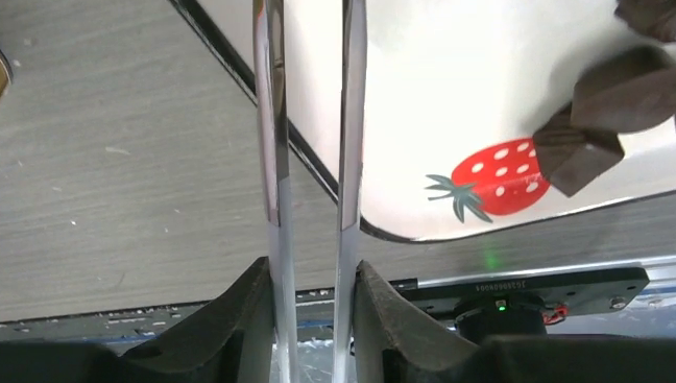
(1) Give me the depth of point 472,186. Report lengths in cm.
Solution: around 21.9 cm
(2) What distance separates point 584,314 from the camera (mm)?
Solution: around 375 mm
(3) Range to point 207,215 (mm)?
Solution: around 241 mm
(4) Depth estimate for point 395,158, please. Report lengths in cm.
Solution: around 19.9 cm
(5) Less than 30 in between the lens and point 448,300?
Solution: yes
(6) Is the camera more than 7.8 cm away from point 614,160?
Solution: yes
